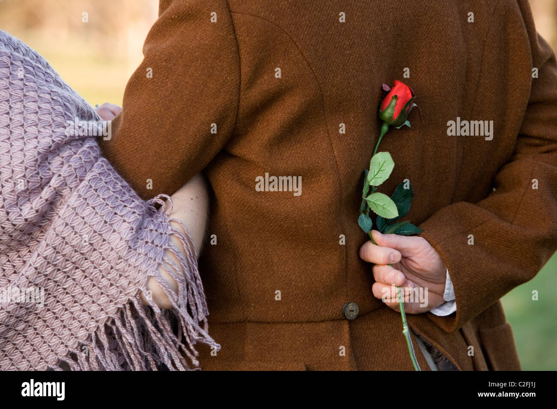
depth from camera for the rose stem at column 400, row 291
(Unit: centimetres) 93.6 cm.
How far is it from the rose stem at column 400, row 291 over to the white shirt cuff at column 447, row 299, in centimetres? Estimated: 8.4 cm.
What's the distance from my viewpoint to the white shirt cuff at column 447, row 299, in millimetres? Somewhere near 987 mm.
